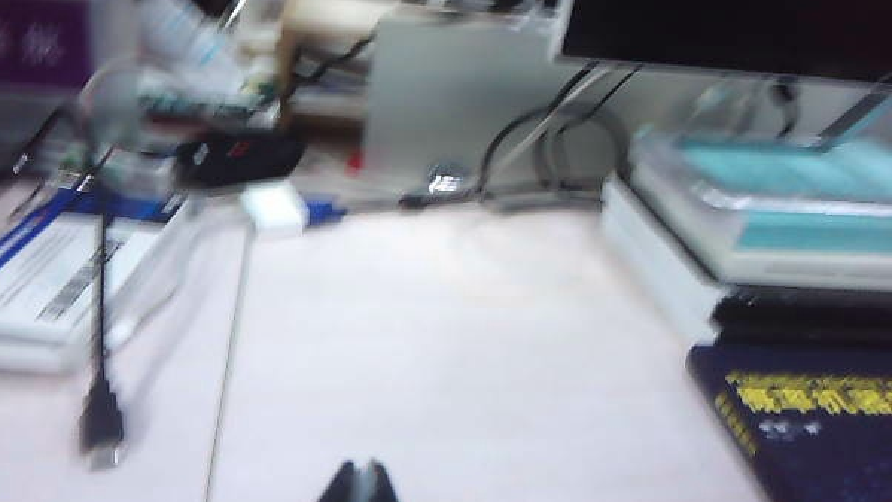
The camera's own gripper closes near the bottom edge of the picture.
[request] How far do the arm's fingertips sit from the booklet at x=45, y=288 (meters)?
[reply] The fingertips are 0.407 m from the booklet at x=45, y=288.
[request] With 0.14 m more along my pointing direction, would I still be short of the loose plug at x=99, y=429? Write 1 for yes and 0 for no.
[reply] 1
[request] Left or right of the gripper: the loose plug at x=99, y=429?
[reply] Looks like left.
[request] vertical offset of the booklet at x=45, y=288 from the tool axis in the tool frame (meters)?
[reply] The up/down offset of the booklet at x=45, y=288 from the tool axis, in the gripper frame, is 0.169 m down.
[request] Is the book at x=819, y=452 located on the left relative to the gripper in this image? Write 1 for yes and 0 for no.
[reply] 0
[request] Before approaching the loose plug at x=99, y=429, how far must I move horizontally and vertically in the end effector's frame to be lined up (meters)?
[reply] To center the loose plug at x=99, y=429 on the tool axis, the gripper moves 0.159 m left and 0.183 m down.
